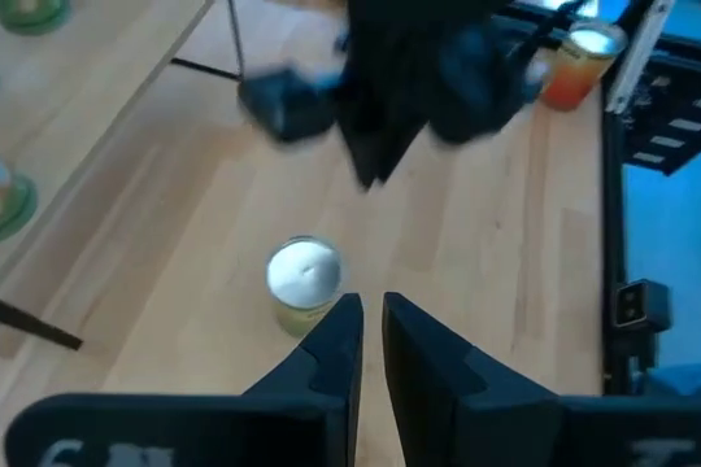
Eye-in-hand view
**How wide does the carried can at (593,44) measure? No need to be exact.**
6 centimeters.

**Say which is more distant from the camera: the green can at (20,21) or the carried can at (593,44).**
The carried can.

